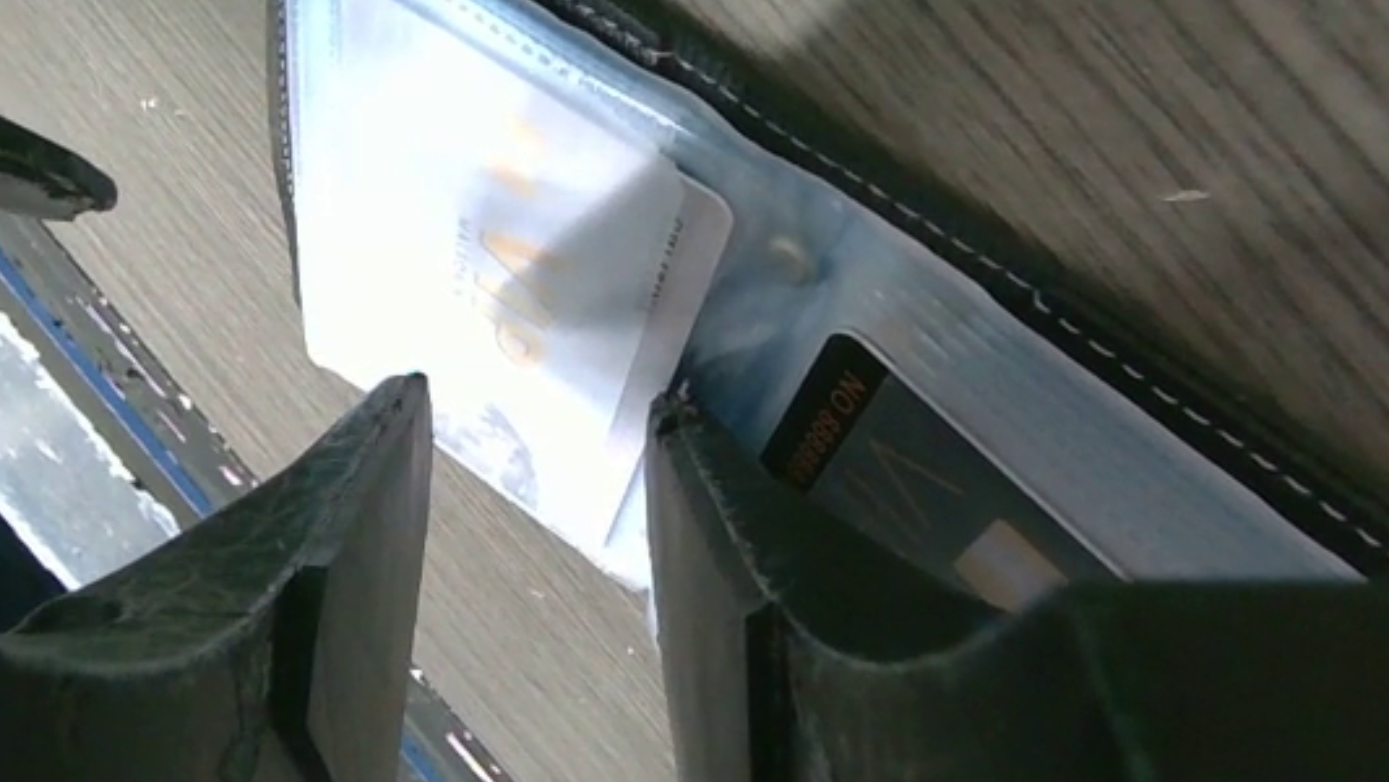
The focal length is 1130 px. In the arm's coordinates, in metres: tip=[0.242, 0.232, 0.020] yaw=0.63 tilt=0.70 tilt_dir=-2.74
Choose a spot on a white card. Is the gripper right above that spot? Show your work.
White card: pixel (509, 285)
Spot straight below the gripper: (555, 390)
Offset right in the picture ≈ -0.007 m
Offset up in the picture ≈ 0.015 m
Picture right, in the arm's axes = (cos(yaw), sin(yaw)) = (cos(0.63), sin(0.63)) = (0.808, 0.589)
Picture up, in the arm's axes = (-sin(yaw), cos(yaw)) = (-0.589, 0.808)
Move = offset right × picture right + offset up × picture up = -0.007 × (0.808, 0.589) + 0.015 × (-0.589, 0.808) = (-0.014, 0.008) m
Target = tip + move = (0.242, 0.232) + (-0.014, 0.008) = (0.228, 0.240) m
Length of the move = √((-0.014)² + 0.008²) = 0.016 m
Lined up (within 0.02 m)? 0.016 < 0.02, so yes
